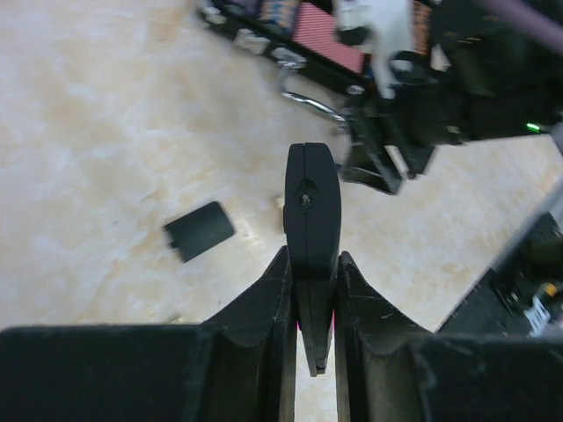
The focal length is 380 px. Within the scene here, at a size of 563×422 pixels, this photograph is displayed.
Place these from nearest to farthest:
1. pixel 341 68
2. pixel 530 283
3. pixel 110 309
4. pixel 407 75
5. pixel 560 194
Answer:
pixel 407 75 < pixel 110 309 < pixel 341 68 < pixel 530 283 < pixel 560 194

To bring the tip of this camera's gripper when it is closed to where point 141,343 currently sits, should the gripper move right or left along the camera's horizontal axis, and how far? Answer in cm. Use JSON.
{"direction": "left", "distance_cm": 2.6}

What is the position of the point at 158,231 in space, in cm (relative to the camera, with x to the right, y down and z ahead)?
(-10.8, 1.8, 34.9)

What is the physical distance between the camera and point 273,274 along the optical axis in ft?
0.38

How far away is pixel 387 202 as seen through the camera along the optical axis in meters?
0.46

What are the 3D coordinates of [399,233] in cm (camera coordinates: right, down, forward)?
(14.7, 2.8, 45.9)

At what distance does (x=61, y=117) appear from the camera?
33.8 cm

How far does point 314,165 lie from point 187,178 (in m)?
0.29

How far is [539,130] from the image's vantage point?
24.2 cm

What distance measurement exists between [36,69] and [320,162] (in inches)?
13.37

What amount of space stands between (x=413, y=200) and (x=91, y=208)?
0.36 meters

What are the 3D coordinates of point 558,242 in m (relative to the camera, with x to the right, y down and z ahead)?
(0.383, 0.043, 0.490)

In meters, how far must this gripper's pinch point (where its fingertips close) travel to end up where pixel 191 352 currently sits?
0.11

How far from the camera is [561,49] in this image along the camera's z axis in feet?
0.60

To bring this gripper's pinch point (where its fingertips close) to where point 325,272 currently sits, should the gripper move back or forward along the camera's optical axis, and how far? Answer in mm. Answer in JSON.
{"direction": "back", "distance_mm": 48}

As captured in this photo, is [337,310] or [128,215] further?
[128,215]

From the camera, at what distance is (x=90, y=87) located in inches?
13.88

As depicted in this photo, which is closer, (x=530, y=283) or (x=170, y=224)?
(x=170, y=224)

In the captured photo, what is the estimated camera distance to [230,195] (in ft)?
1.26

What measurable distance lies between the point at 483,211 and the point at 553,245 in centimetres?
10.2

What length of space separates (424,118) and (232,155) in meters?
0.19

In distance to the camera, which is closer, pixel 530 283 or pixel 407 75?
pixel 407 75

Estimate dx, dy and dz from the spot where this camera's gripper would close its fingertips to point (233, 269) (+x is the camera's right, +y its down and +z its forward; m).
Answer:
(-0.058, 0.037, 0.220)

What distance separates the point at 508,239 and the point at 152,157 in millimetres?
503

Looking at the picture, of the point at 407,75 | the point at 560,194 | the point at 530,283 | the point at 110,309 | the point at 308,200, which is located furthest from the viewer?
the point at 560,194

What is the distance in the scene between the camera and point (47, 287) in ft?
1.01

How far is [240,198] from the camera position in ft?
1.27
